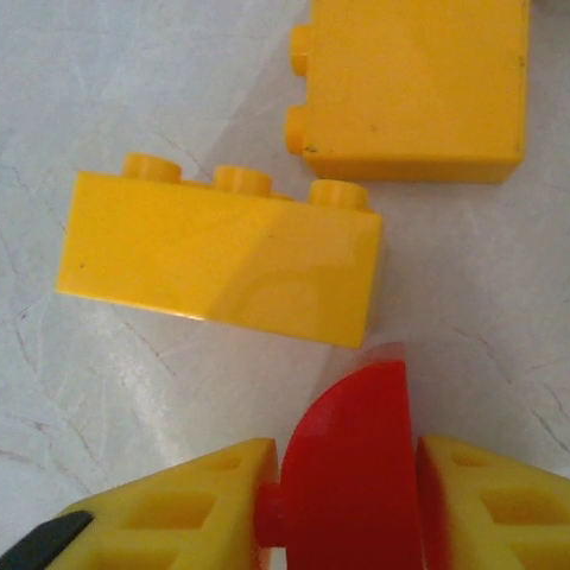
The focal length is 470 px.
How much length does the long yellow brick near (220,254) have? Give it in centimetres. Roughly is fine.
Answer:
5 centimetres
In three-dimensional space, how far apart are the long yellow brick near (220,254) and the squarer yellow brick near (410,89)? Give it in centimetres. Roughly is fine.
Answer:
4 centimetres
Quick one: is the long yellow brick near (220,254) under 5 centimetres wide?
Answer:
yep
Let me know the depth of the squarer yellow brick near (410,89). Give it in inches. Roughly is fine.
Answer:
3 inches
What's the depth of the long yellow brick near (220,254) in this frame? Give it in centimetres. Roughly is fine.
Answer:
7 centimetres
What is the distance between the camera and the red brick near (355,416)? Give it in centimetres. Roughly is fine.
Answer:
7 centimetres
